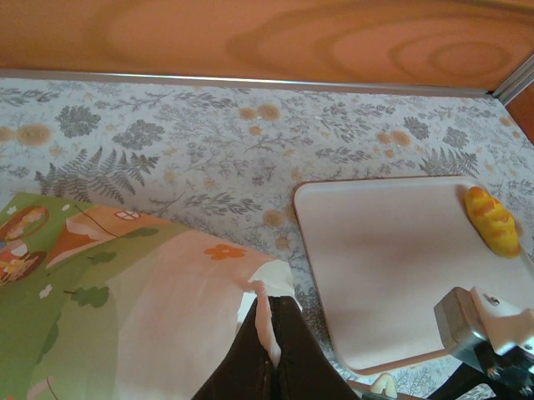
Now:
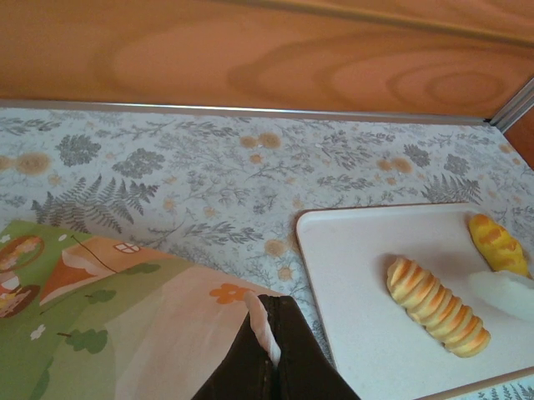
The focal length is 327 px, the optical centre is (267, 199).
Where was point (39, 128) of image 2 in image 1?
[38, 99]
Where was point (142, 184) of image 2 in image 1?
[142, 156]
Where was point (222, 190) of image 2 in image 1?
[221, 162]
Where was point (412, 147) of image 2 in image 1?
[412, 120]
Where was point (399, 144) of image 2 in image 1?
[399, 116]
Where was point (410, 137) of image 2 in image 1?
[411, 109]
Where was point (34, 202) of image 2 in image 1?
[37, 173]
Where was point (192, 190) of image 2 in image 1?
[192, 161]
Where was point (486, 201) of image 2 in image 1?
[482, 174]
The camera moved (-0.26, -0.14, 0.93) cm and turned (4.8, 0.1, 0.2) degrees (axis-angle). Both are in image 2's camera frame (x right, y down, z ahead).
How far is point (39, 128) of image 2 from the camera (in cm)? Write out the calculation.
Same point in image 1: (38, 99)
Lens distortion: small
Corrected for the turn = (38, 99) rotated by (-4.8, -0.1, -0.2) degrees = (42, 129)
Parallax in x = 42 − 39 = 3 px, too small to triangulate
Estimated depth ≈ 47.7 cm
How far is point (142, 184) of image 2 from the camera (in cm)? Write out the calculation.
Same point in image 1: (142, 156)
Lens distortion: small
Corrected for the turn = (142, 156) rotated by (-4.8, -0.1, -0.2) degrees = (142, 184)
Parallax in x = 142 − 142 = 0 px, too small to triangulate
Estimated depth ≈ 46.4 cm
